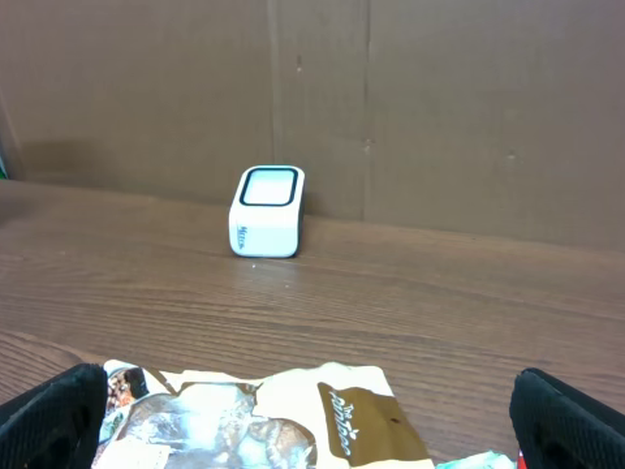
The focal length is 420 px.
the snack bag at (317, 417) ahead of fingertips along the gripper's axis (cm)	13.3
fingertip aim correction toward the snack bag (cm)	right by 0.3 and down by 15.8
